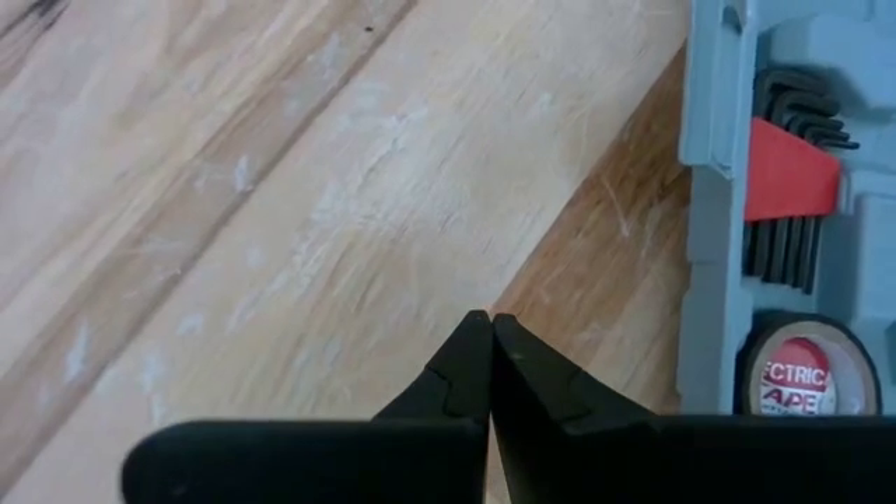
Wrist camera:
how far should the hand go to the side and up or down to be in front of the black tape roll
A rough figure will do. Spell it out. eighty-two millimetres right, then twenty-three millimetres down
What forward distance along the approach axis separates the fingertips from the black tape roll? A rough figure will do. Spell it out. ten millimetres
